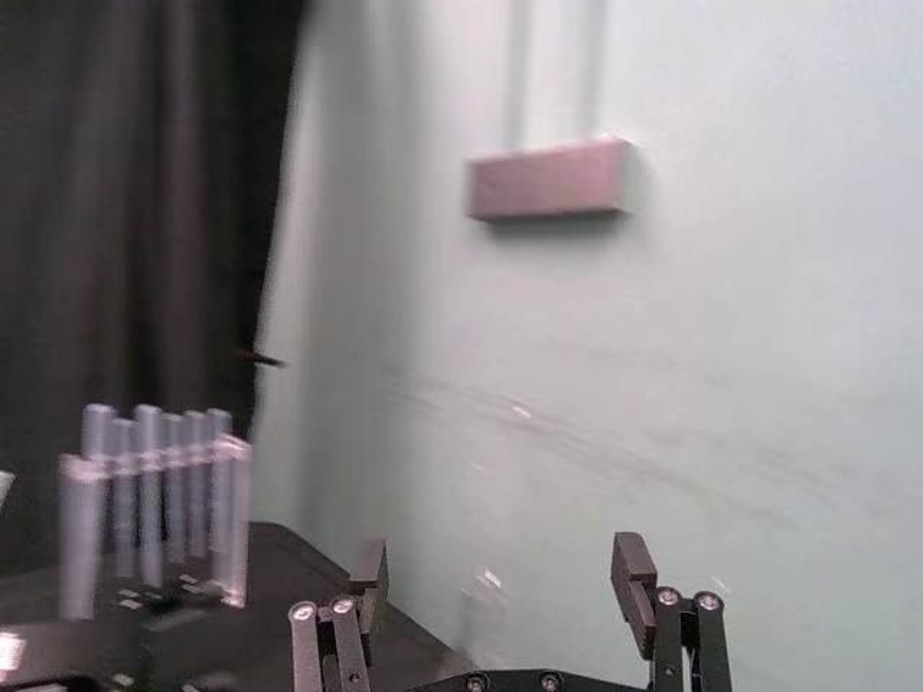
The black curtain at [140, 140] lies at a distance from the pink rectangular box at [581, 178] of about 80.6 cm.
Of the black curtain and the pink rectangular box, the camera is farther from the black curtain.
